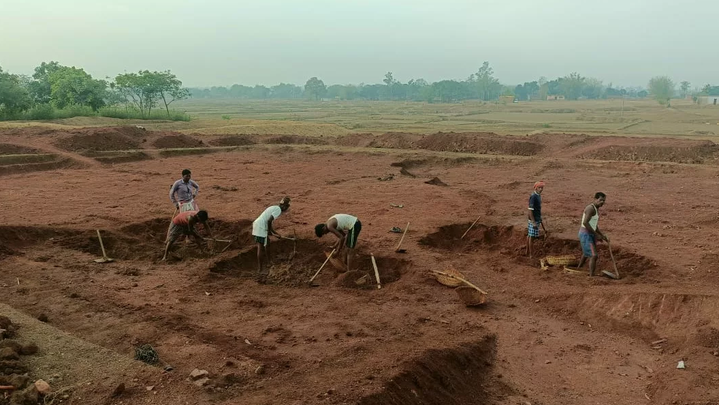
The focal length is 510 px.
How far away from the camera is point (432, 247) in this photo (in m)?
11.6

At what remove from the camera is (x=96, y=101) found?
4353cm

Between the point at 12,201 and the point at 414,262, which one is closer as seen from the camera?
the point at 414,262

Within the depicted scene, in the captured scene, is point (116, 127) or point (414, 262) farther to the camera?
point (116, 127)

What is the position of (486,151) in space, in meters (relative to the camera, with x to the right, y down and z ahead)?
(6.70, -2.68, 27.36)

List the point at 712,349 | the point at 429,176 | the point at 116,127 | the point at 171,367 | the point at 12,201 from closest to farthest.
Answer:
the point at 171,367 < the point at 712,349 < the point at 12,201 < the point at 429,176 < the point at 116,127

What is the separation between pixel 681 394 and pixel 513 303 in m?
3.05

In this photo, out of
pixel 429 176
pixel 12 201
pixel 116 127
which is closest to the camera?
pixel 12 201

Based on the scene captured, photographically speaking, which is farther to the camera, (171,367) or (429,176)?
(429,176)

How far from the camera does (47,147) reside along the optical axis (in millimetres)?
24355

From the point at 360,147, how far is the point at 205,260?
20.1 meters

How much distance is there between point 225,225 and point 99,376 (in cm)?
738

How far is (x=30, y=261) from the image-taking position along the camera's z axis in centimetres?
978

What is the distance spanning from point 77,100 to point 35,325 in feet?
138

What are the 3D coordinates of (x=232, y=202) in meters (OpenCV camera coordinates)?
(-3.83, 0.01, 15.43)

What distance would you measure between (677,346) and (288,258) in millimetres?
7030

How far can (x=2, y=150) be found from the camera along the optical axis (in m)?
22.9

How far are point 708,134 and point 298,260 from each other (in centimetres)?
3568

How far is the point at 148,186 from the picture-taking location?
59.2 feet

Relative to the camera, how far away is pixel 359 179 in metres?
20.2

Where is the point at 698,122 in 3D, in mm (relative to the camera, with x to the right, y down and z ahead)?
(31042, -7320, 47841)

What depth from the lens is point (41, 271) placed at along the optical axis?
9.18 metres

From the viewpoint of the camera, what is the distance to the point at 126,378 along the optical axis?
5.47 meters
